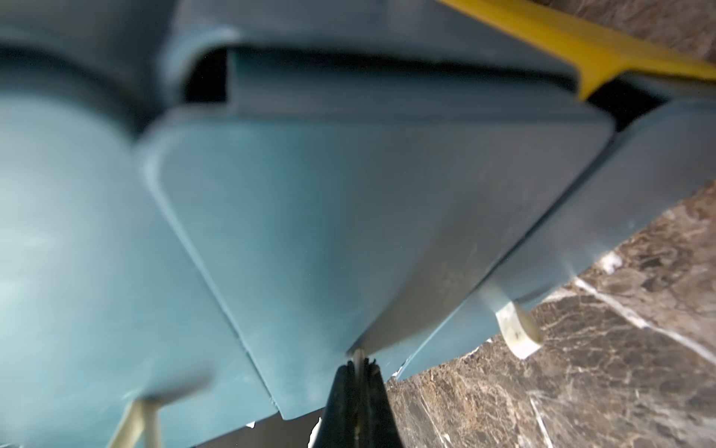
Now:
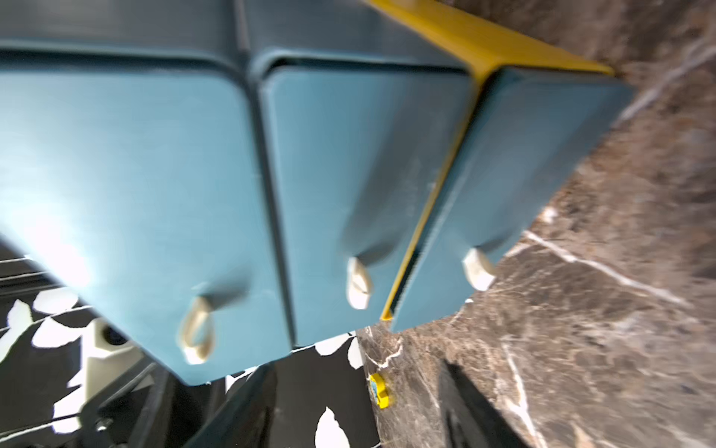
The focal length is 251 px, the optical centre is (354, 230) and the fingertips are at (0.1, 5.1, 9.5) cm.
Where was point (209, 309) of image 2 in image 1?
[153, 409]
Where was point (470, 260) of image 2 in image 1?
[506, 315]
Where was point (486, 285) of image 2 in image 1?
[528, 352]
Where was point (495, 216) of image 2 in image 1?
[542, 267]
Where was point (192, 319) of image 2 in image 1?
[126, 436]
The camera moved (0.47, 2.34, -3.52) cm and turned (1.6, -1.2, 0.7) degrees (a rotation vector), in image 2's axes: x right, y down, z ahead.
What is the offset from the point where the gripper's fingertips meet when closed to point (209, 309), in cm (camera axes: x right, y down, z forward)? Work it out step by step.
In image 1: (153, 409)
Lens distortion: small
Corrected for the turn = (153, 409) rotated by (-1.6, 1.2, -0.7) degrees = (160, 419)
Shift in y = 419 − 309 = 110 px
Pixels from centre = 419 − 230 = 189 px
Depth = (focal length × move down − pixels from centre × move ahead) ÷ shift = (251 × 2.34 − 189 × (-3.52)) ÷ 110 = (587.34 − (-665.28)) ÷ 110 = 1252.62 ÷ 110 = 11.4 cm
Right of the camera ≈ -6.6 cm
Down from the camera ≈ 3.3 cm
From the fingertips = (right, down, depth) − fingertips = (-6.6, 3.3, 11.4) − (0.1, 5.1, 9.5) = (-6.7, -1.8, 1.9) cm
Would the fingertips close on that exact spot? no
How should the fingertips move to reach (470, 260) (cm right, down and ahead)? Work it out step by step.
In image 1: (506, 315)
Lens distortion: small
Corrected for the turn = (506, 315) rotated by (-1.6, 1.2, -0.7) degrees = (516, 322)
Shift in y = 322 − 260 = 62 px
Pixels from centre = 322 − 230 = 92 px
Depth = (focal length × move down − pixels from centre × move ahead) ÷ shift = (251 × 2.34 − 92 × (-3.52)) ÷ 62 = (587.34 − (-323.84)) ÷ 62 = 911.18 ÷ 62 = 14.7 cm
Right of the camera ≈ 6.8 cm
Down from the camera ≈ 1.6 cm
From the fingertips = (right, down, depth) − fingertips = (6.8, 1.6, 14.7) − (0.1, 5.1, 9.5) = (6.7, -3.5, 5.2) cm
Would the fingertips close on that exact spot? no
